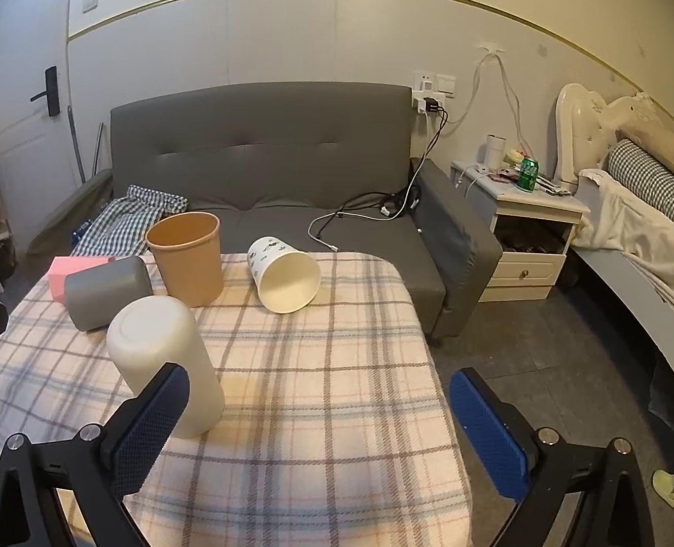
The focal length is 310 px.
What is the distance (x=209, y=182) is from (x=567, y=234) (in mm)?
1430

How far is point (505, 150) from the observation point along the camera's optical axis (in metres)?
1.159

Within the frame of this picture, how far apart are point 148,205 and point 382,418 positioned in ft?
3.678

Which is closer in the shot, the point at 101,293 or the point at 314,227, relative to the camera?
the point at 101,293

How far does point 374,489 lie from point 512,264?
1.118 metres

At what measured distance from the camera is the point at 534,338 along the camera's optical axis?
1005mm

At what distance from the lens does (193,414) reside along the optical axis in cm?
19.8

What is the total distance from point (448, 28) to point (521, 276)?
1.028 metres

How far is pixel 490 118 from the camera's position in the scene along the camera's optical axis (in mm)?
1089

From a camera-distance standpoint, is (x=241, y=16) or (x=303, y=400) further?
(x=241, y=16)

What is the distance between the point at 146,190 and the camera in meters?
1.003

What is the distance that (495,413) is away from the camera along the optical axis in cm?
7.4

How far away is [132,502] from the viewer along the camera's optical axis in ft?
0.490

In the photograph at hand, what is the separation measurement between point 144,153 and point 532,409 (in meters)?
1.611

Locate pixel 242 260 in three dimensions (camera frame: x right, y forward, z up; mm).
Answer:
(-133, 429, 19)

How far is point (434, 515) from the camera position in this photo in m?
0.167

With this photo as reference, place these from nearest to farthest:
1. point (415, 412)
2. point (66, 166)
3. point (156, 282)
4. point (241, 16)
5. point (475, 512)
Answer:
point (415, 412) < point (156, 282) < point (475, 512) < point (241, 16) < point (66, 166)

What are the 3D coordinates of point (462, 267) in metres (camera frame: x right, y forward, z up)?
(0.304, 0.714, 0.016)

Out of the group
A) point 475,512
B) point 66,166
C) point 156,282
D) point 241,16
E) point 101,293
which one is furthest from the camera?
point 66,166

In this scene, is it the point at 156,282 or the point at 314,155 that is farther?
the point at 314,155

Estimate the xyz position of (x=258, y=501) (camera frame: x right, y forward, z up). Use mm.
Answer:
(-54, 174, -163)

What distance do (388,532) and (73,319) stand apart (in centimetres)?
36.7

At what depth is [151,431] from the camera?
70mm
